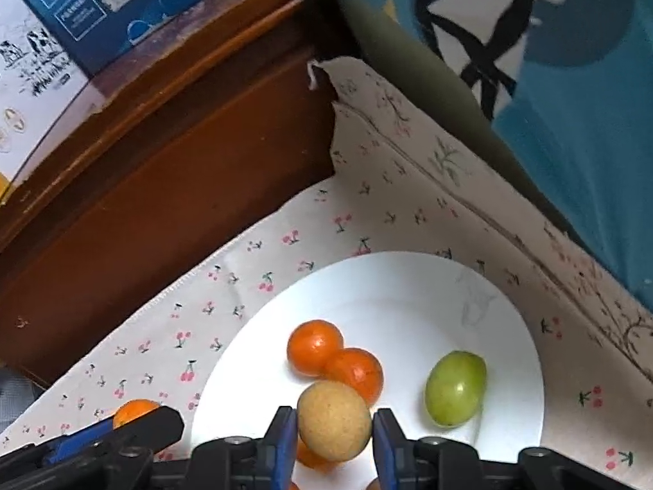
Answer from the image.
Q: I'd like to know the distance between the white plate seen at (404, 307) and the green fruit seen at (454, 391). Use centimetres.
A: 8
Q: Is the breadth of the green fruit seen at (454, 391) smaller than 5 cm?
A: yes
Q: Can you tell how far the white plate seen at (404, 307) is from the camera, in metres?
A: 0.27
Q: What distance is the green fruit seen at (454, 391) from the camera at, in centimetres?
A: 21
